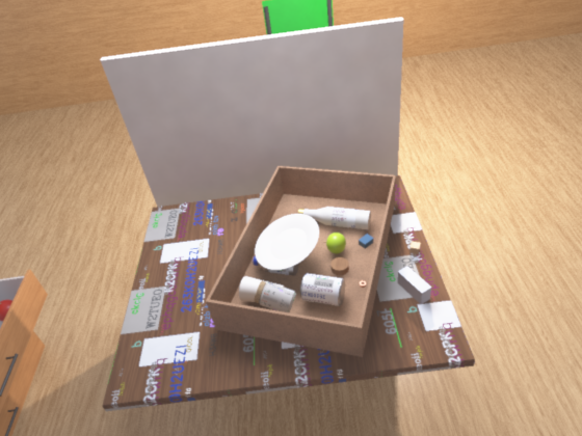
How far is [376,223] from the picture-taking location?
1532 mm

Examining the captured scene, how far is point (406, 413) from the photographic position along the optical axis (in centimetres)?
172.0

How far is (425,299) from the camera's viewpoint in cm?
127.4

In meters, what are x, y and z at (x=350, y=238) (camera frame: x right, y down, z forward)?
(0.189, 0.064, 1.495)

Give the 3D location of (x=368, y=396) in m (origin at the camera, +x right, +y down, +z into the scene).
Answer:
(0.292, 0.670, 1.788)

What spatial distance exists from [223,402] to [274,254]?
0.780 metres

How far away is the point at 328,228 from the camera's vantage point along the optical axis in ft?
5.052

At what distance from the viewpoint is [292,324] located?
3.845ft

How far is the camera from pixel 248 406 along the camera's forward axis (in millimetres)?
1815

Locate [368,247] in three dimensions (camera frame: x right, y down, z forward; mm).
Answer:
(238, 91, 1455)

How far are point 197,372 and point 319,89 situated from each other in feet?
3.095

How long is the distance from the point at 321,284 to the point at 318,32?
0.760 m

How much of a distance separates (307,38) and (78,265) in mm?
1775

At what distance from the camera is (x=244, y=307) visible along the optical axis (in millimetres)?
1186

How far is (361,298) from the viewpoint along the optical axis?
1.312 meters

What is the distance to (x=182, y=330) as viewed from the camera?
4.282 ft

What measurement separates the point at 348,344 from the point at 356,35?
916mm

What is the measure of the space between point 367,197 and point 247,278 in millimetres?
526
